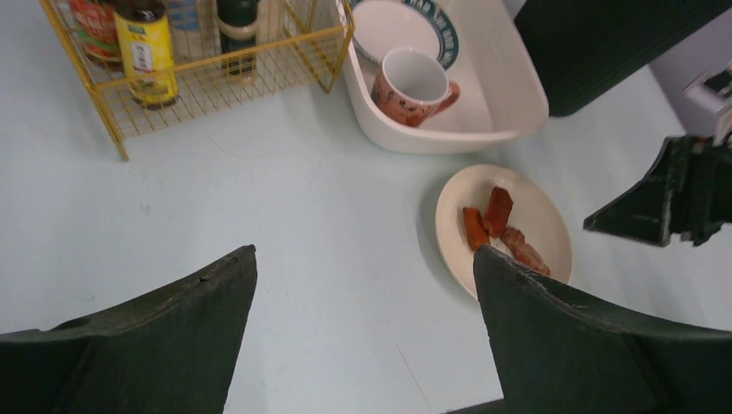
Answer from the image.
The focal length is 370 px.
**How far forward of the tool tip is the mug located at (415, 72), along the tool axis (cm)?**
About 32.4 cm

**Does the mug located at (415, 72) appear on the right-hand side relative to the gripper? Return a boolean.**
True

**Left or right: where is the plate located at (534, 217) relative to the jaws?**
Right

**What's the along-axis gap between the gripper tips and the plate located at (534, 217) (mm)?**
About 241 mm

